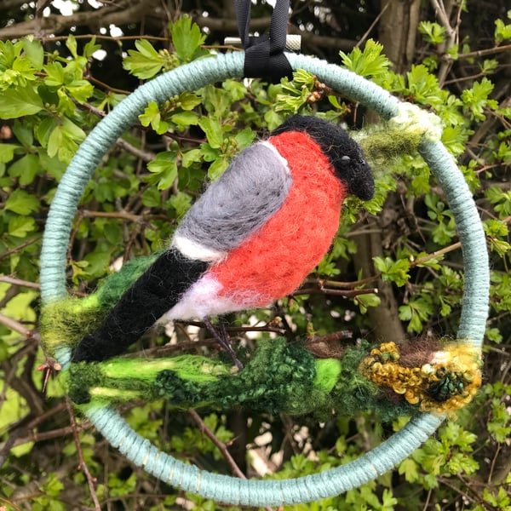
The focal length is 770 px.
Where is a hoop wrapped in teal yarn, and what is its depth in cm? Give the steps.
Pixel: (167, 461)
Endpoints: (174, 72), (347, 488)
Span in pixels = √((347 − 174)² + (488 − 72)²) = 451 px
Physical span ≈ 20.0 cm
Depth = focal length × physical span ÷ span in pixels = 770 × 20.0 ÷ 451 = 34.1 cm
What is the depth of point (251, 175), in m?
0.312
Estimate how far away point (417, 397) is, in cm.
32.7
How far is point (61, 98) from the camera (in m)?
0.378
